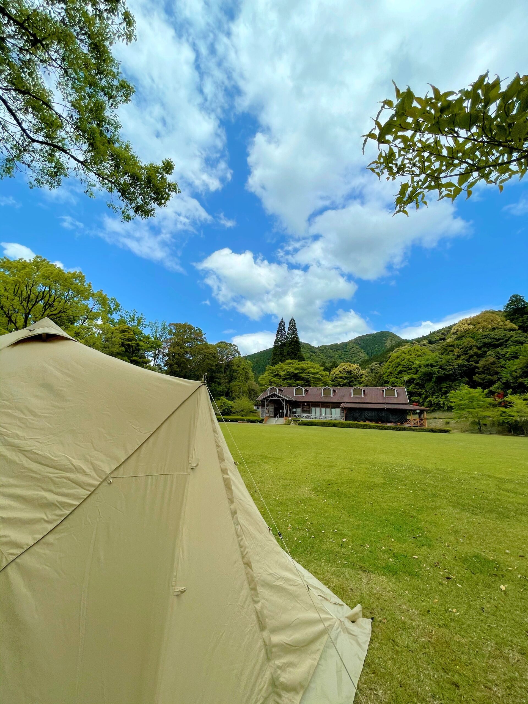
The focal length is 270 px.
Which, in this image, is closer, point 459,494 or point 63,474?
point 63,474

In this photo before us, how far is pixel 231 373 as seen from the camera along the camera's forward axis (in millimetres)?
38938

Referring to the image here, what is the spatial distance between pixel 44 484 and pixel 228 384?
3684 cm

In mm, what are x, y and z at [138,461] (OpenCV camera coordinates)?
(-1005, 882, 2133)

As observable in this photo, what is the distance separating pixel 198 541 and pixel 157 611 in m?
0.41

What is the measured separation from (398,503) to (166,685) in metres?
5.39

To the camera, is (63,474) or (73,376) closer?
(63,474)

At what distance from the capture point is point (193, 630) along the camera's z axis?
1.65 m

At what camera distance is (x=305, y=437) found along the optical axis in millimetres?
15250

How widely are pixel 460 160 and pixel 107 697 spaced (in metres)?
3.44

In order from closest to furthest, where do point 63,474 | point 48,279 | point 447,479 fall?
point 63,474 < point 447,479 < point 48,279

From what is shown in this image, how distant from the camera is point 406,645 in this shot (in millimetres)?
2359

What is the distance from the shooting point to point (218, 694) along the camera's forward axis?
1547mm

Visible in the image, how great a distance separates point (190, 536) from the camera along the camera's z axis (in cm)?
191

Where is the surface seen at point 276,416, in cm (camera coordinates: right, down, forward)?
(165, 853, 3500)

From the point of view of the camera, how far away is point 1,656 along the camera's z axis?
1324 mm

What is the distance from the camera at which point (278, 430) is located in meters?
18.7

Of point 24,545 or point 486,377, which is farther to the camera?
point 486,377

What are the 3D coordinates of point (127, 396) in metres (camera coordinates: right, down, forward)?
(-1.23, 0.40, 2.39)

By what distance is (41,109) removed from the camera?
5215 mm

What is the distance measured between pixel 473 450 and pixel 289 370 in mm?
30183

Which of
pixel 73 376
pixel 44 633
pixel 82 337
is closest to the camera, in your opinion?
pixel 44 633

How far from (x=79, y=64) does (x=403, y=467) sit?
12417 millimetres
